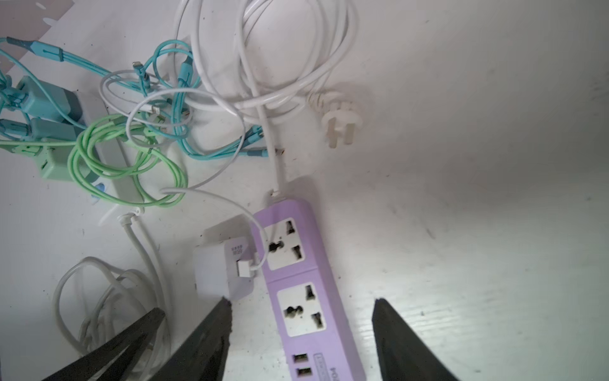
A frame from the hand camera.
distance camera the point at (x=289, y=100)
8.1 inches.
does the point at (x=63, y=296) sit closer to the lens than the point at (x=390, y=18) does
Nope.
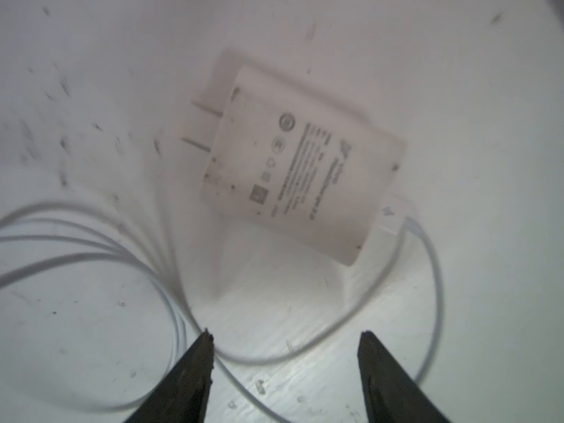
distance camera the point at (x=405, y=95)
3.8 inches.
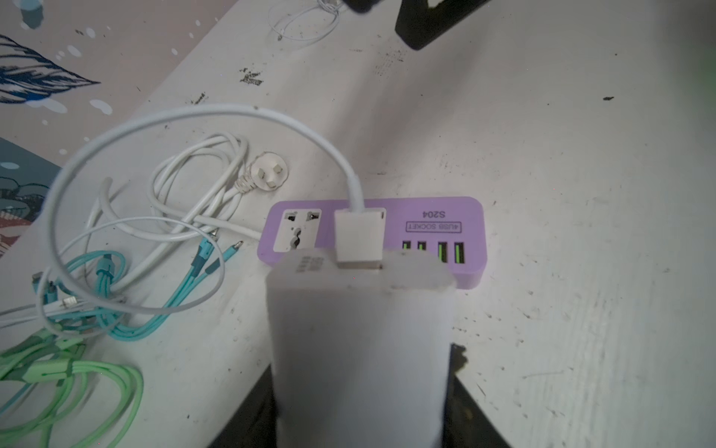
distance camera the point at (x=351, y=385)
2.6 inches.
